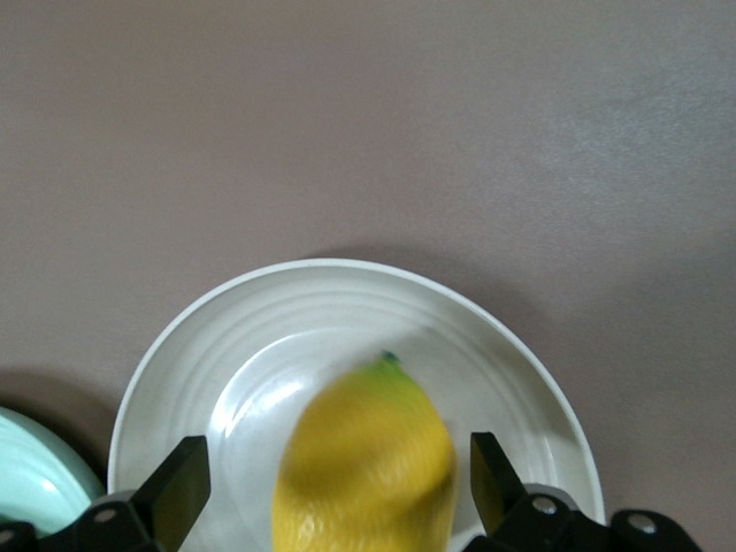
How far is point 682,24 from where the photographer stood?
0.535ft

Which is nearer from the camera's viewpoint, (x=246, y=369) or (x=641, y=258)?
(x=641, y=258)

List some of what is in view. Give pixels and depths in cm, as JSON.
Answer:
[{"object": "yellow lemon", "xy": [366, 461], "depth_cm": 14.0}, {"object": "pale beige plate", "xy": [303, 337], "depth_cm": 18.4}]

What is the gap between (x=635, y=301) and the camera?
169 millimetres

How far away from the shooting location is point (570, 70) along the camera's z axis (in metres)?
0.171

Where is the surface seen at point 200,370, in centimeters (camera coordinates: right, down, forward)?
(-7.2, 3.9, 18.8)

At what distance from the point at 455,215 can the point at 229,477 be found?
0.500 feet

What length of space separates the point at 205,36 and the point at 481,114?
0.131 m

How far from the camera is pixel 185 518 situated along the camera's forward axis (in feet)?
0.425

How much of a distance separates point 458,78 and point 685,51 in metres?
0.083

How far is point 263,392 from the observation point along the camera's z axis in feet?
0.627

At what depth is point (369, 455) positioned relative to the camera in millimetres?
142

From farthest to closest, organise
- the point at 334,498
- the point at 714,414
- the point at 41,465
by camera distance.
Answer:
the point at 41,465 → the point at 714,414 → the point at 334,498

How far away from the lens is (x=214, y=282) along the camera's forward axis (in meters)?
0.205

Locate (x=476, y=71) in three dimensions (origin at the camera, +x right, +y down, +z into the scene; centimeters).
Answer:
(4.3, -8.3, 17.9)

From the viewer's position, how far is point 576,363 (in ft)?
0.571

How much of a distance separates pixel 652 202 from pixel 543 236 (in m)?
0.041

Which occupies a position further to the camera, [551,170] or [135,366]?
[135,366]
